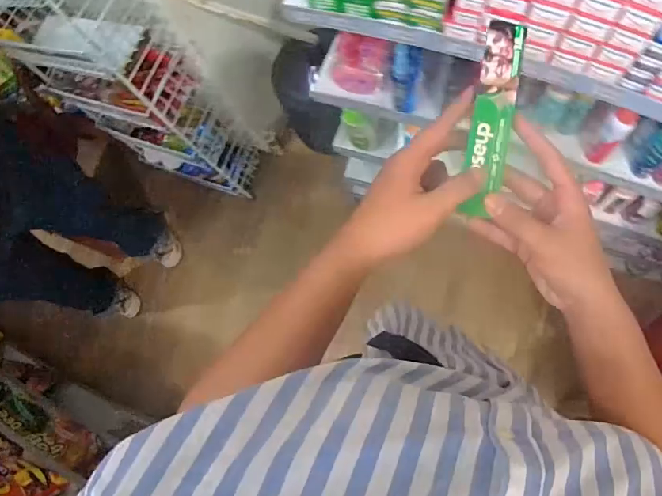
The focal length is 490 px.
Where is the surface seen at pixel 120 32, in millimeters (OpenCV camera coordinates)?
(-404, -381, 773)

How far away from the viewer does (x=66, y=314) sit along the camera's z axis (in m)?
1.465

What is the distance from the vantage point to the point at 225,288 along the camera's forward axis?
1560 millimetres

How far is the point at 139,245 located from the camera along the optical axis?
145.5 centimetres

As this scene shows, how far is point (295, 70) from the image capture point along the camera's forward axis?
139.6 cm

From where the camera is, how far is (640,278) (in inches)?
46.95

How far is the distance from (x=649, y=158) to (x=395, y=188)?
533 millimetres

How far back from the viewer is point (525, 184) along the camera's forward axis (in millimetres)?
391

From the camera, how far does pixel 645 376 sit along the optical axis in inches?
12.96

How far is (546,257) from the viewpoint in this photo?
0.359 metres

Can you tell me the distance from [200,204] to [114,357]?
1.932ft

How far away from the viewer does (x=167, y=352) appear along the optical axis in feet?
5.052

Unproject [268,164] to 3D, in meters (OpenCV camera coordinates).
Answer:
(-0.206, -0.264, 1.554)

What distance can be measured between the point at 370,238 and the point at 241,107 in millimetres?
1034

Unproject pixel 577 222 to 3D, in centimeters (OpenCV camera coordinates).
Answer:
(19.3, -2.1, 35.0)
